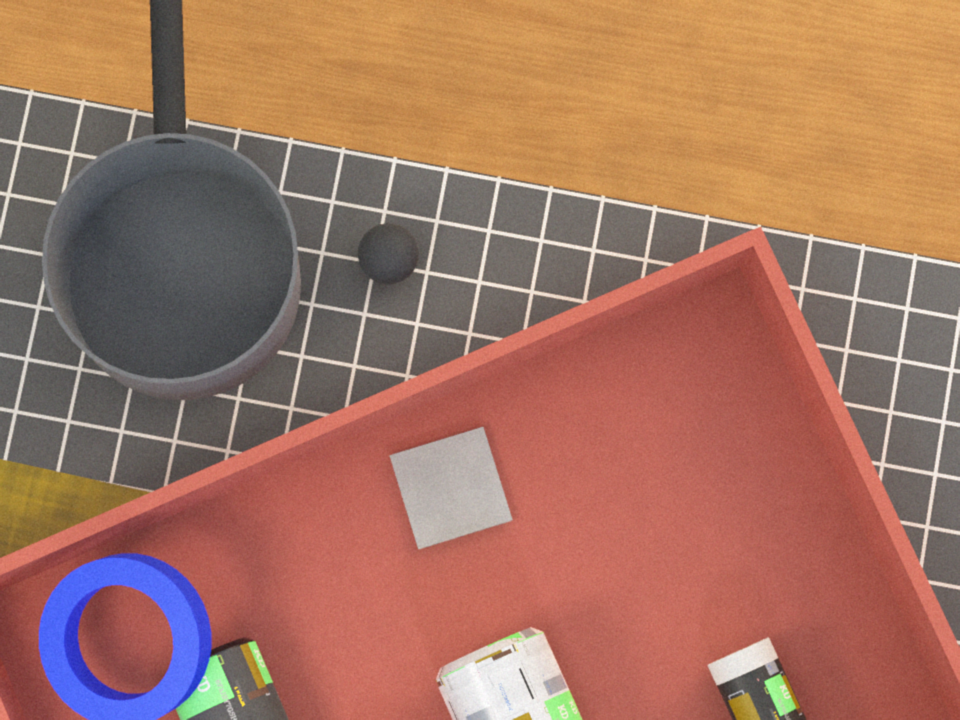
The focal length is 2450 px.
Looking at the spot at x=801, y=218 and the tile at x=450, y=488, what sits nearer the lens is the tile at x=450, y=488.
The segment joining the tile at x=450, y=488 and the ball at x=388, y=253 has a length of 0.17 meters.
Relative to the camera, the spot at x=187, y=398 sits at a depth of 1.70 meters.
